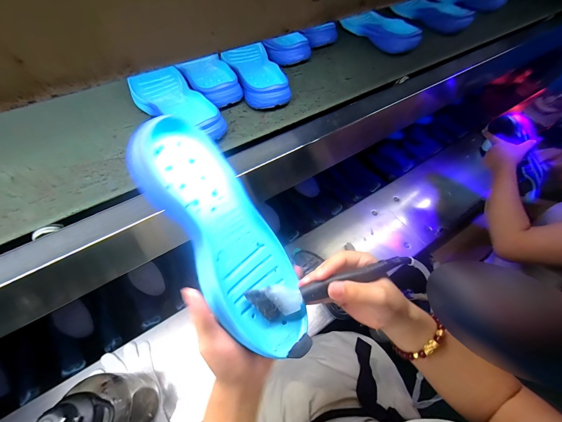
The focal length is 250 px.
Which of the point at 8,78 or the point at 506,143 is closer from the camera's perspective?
the point at 8,78

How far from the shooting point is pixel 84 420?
0.36m

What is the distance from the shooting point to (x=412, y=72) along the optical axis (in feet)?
1.71

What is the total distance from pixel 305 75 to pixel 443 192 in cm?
75.1

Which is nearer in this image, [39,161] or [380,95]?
[39,161]

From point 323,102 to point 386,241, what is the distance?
50.3 centimetres

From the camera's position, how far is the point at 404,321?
0.864ft

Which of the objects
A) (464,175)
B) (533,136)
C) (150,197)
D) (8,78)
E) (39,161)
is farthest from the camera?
(464,175)

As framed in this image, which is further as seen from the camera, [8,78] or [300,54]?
[300,54]

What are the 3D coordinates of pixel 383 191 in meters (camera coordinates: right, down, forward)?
(0.365, -0.071, 0.891)

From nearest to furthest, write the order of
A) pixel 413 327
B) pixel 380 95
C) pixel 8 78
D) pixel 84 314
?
pixel 8 78 → pixel 413 327 → pixel 380 95 → pixel 84 314

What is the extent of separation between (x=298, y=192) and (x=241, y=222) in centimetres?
61.0

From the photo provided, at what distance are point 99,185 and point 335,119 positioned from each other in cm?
37.3

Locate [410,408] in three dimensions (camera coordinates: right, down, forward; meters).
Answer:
(0.205, 0.312, 0.394)

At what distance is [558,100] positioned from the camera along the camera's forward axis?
1250 millimetres

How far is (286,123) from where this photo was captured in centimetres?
42.5

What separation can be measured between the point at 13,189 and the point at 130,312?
446mm

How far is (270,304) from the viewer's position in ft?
0.77

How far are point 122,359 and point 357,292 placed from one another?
1.945 ft

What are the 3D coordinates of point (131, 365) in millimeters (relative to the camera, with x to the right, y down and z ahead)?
(-334, 345, 556)

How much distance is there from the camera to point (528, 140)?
0.72 meters

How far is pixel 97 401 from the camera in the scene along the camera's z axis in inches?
14.97

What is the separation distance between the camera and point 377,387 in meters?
0.41
